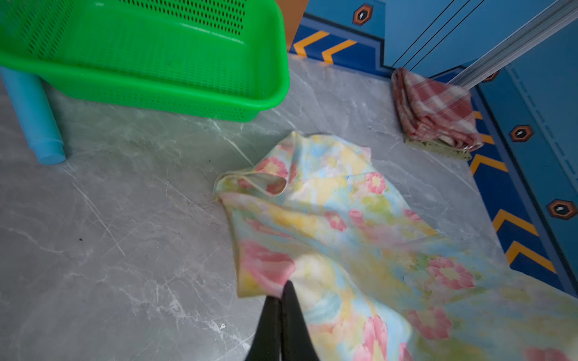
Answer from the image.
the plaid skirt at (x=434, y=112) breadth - 0.215 m.
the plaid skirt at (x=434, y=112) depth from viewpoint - 0.519 m.
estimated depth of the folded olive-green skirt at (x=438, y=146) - 0.556 m.
